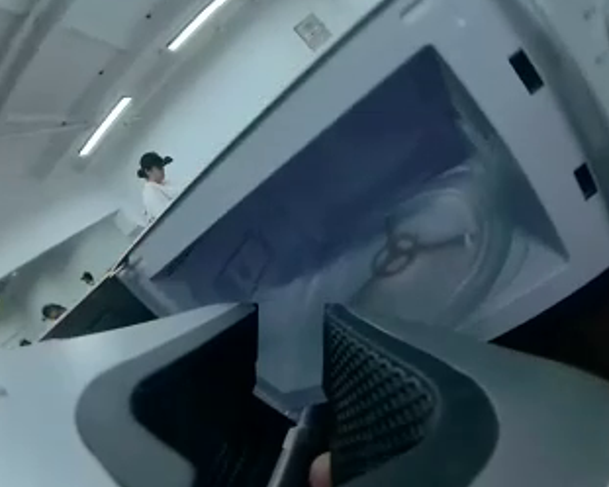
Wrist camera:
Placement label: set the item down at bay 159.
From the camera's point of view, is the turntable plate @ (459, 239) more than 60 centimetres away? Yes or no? No
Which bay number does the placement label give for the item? Bay 159
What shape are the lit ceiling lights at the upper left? Long, thin bars
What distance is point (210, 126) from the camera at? Roughly 467.4 centimetres
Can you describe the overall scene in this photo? A gripper with dark, textured inner pads reaches toward the open cavity of a pale microwave-like appliance, and the view is strongly tilted. Behind it is a bright indoor room with white walls and long ceiling lights. A person in a dark cap and a white top is visible in the background on the left.
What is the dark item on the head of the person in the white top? A cap
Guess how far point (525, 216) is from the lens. Roughly 20.2 centimetres
